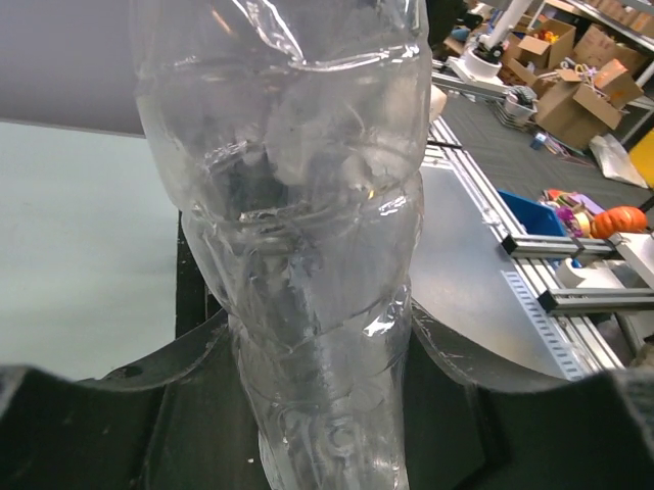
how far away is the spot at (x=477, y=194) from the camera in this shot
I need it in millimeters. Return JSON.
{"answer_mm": 808}
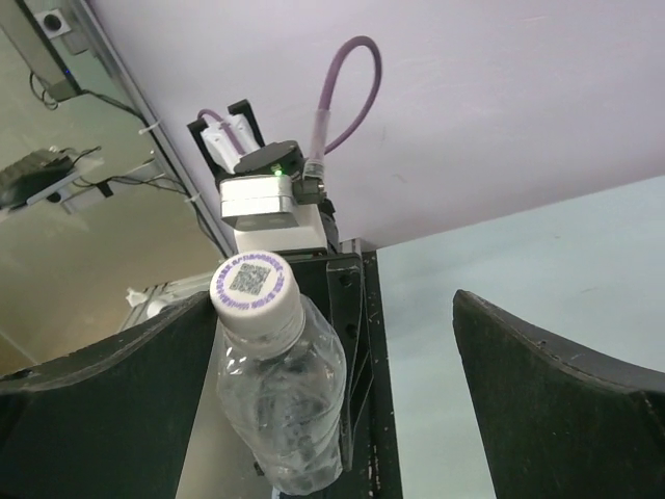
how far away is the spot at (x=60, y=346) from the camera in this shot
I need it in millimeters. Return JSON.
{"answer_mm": 1317}
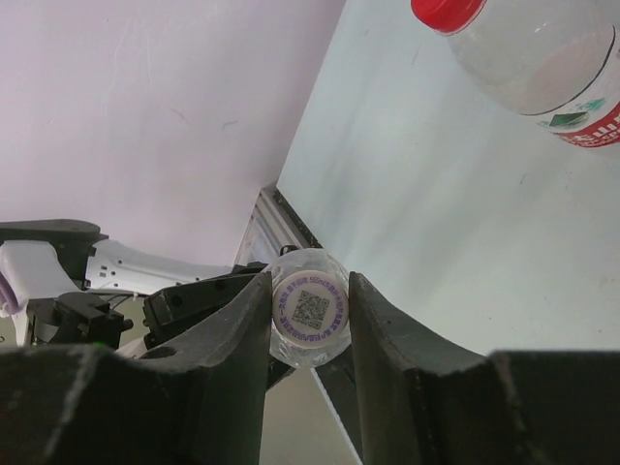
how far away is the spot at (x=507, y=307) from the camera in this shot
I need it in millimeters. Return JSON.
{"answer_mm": 357}
